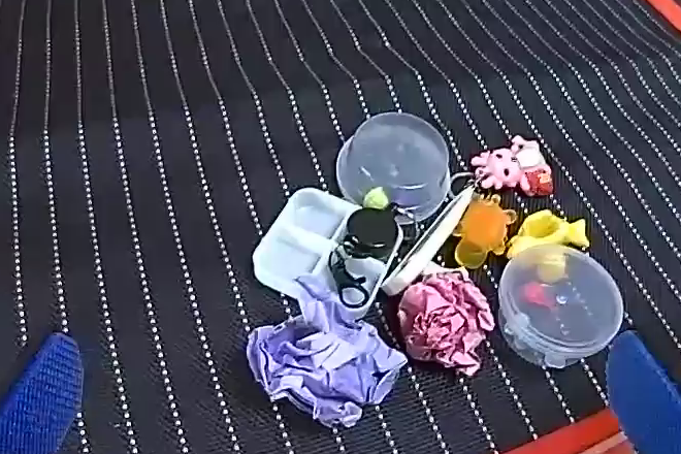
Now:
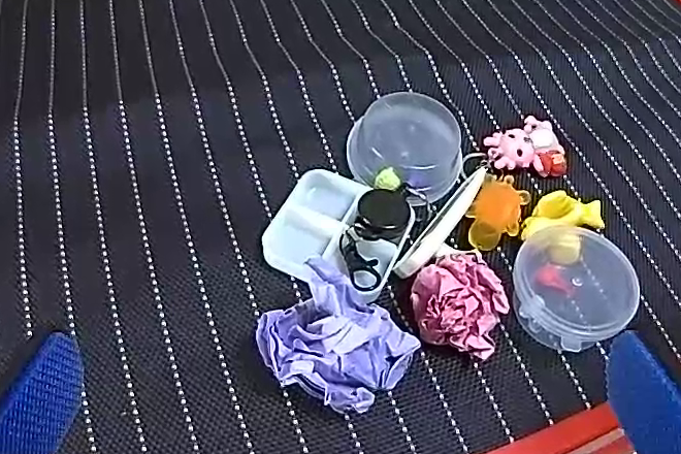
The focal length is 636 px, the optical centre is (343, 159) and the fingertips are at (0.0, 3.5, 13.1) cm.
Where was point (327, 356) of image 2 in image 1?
[316, 371]
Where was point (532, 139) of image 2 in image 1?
[519, 159]
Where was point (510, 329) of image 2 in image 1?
[495, 346]
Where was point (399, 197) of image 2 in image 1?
[388, 216]
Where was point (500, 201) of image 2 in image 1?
[487, 220]
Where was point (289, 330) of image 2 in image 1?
[279, 346]
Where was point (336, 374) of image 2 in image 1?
[325, 388]
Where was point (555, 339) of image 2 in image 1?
[540, 356]
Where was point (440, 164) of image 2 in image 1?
[428, 183]
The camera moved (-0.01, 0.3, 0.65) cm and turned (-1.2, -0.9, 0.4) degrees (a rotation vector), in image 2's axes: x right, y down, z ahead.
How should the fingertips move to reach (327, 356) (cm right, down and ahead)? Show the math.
Match in image 1: (316, 371)
Lens distortion: small
With the camera's turn undone = (316, 371) rotated by (1.2, 0.9, -0.4) degrees = (328, 356)
Parallax in x = 328 - 327 = 1 px, too small to triangulate
Depth by eye ≈ 22.1 cm
Right of the camera ≈ -0.6 cm
Down from the camera ≈ 7.1 cm
Offset = (right, down, depth) - fingertips = (-0.6, 7.1, 22.1) - (0.0, 3.5, 13.1) = (-0.6, 3.6, 9.0) cm
Would closing now pinch that exact spot? no
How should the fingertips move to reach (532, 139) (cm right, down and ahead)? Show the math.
Match in image 1: (519, 159)
Lens distortion: small
With the camera's turn undone = (519, 159) rotated by (1.2, 0.9, -0.4) degrees = (530, 144)
Parallax in y = 144 - 139 = 5 px, too small to triangulate
Depth by eye ≈ 33.6 cm
Right of the camera ≈ 10.3 cm
Down from the camera ≈ -1.1 cm
Offset = (right, down, depth) - fingertips = (10.3, -1.1, 33.6) - (0.0, 3.5, 13.1) = (10.3, -4.6, 20.5) cm
Would closing now pinch that exact spot? no
